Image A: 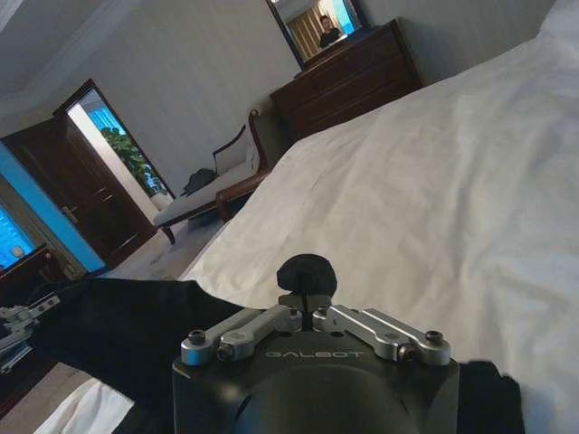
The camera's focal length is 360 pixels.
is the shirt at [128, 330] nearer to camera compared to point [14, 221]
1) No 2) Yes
2
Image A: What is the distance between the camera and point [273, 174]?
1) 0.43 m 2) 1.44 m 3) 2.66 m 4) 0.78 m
2
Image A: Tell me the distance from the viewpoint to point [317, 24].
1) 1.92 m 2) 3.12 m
2
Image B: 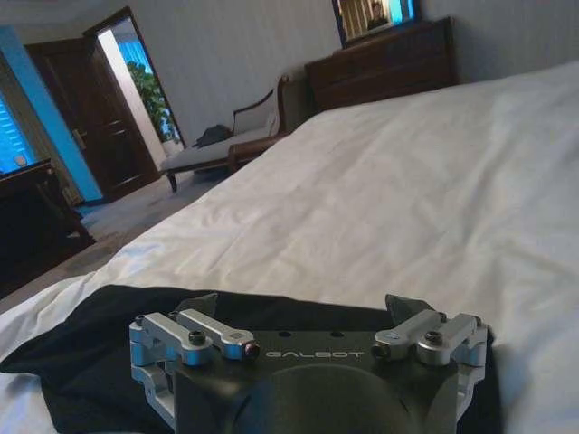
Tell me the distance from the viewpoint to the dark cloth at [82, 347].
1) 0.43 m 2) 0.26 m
1
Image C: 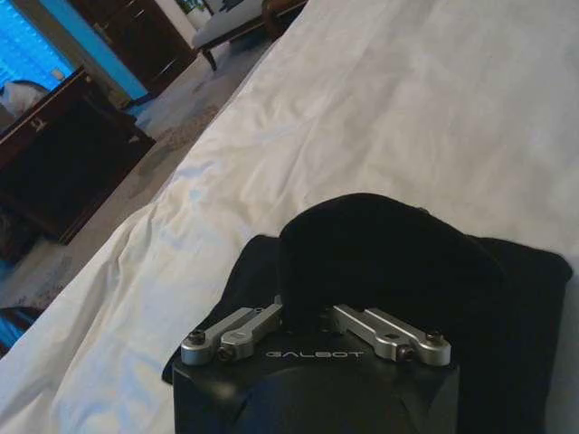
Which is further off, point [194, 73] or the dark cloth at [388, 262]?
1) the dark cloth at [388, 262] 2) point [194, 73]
2
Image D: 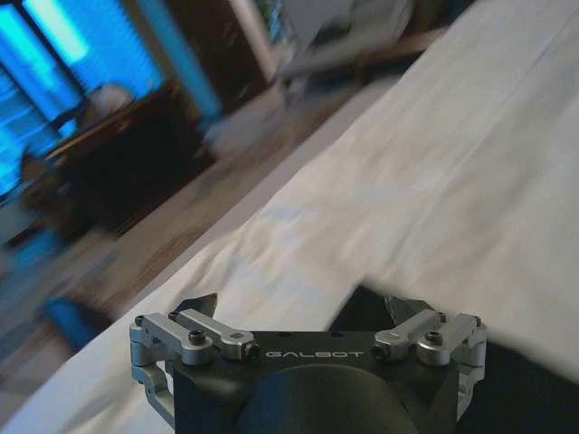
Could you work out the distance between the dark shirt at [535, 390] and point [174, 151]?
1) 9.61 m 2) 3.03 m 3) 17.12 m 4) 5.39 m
2
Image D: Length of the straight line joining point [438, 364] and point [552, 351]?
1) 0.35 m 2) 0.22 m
2
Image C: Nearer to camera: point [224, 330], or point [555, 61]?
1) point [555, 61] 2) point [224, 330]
2
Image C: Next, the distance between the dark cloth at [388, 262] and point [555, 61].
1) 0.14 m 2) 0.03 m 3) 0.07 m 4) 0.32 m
4
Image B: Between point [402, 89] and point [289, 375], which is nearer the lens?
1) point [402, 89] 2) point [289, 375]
2
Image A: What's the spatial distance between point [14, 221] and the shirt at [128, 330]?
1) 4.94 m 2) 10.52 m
1
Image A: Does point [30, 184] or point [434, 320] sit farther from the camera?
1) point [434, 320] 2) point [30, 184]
2
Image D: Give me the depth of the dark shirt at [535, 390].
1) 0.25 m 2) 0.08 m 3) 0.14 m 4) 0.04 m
1
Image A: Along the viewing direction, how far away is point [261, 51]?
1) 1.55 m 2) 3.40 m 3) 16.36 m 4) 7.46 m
2
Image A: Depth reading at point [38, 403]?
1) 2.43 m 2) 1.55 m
1
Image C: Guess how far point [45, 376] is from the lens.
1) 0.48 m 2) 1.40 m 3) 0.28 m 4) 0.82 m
1
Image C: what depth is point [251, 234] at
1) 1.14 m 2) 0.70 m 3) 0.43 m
3
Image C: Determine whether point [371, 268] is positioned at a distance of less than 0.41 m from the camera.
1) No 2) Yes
2
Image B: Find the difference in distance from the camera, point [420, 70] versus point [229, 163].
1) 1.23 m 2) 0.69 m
2
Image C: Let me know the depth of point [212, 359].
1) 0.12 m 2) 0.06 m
1
